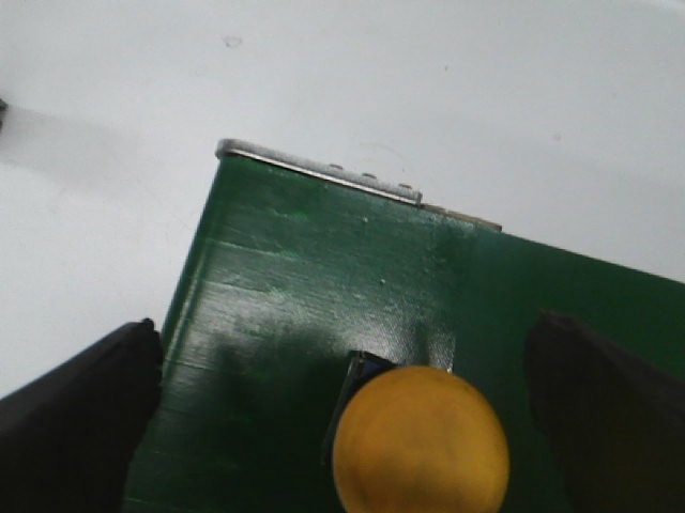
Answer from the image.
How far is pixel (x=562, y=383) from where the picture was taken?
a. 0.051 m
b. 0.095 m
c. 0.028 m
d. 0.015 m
b
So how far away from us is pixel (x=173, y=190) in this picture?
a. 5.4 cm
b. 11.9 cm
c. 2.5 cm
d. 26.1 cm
d
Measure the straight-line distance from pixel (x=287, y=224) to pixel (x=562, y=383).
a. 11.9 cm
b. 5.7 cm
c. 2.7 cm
a
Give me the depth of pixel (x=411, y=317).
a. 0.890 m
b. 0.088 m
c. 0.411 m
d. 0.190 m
d
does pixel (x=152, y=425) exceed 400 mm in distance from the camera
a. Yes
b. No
b
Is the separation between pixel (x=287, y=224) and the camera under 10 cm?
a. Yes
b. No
b
